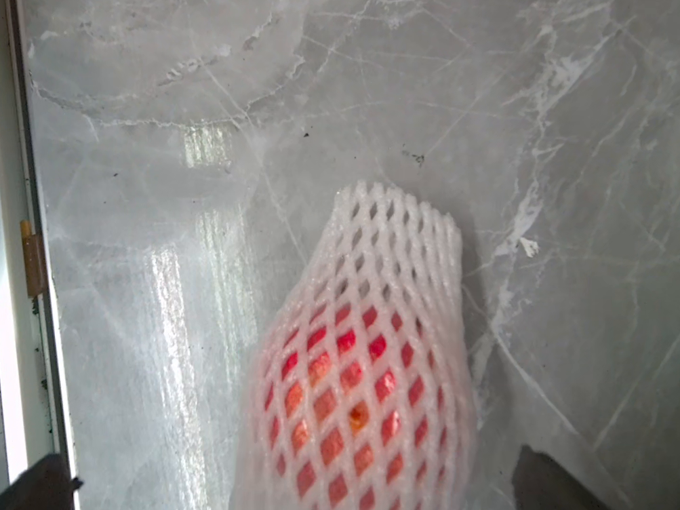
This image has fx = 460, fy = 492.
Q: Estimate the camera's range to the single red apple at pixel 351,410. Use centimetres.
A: 14.2 cm
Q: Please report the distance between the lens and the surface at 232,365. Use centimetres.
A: 18.6 cm
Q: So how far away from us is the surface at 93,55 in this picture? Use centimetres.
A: 19.7 cm
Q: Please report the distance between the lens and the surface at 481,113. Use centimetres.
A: 19.5 cm
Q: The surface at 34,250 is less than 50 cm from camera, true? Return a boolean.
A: true
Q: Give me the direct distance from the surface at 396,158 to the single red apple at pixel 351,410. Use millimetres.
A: 98 mm
